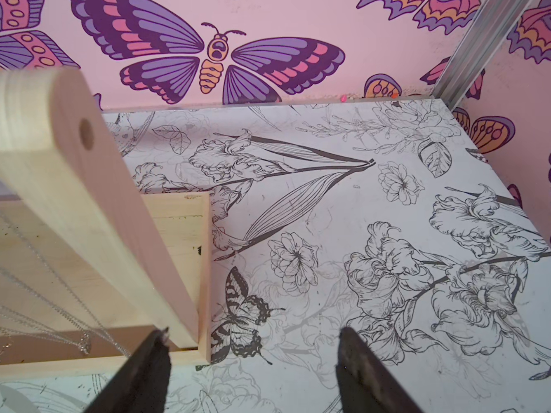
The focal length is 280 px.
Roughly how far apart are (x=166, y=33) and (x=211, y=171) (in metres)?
0.191

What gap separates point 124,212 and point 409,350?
0.284m

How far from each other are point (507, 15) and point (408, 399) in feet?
1.695

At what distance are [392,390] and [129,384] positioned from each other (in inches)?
2.54

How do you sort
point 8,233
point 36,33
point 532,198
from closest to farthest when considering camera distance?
point 8,233, point 36,33, point 532,198

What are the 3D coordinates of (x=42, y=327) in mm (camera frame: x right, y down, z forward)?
(-219, 105, 248)

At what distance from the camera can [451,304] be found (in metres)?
0.304

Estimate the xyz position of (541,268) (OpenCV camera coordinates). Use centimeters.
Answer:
(28.8, 6.1, 33.6)

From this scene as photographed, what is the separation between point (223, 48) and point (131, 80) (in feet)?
0.490

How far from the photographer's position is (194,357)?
0.225 meters

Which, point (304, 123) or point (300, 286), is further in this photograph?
point (304, 123)

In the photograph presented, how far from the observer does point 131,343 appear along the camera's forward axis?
0.251m

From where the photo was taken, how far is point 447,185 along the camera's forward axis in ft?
1.266

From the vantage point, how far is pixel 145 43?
36.1cm

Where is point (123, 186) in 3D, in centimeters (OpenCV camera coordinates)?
(-4.6, -0.6, 8.0)

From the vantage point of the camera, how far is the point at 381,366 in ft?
0.266

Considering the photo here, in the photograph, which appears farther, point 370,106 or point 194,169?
point 370,106

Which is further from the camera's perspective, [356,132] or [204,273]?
[356,132]

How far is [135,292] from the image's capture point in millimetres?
115

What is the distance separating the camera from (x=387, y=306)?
0.296 metres

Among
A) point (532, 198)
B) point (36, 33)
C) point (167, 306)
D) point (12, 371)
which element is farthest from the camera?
point (532, 198)

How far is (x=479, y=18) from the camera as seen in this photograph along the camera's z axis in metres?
0.415

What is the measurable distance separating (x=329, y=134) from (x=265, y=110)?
0.106 metres
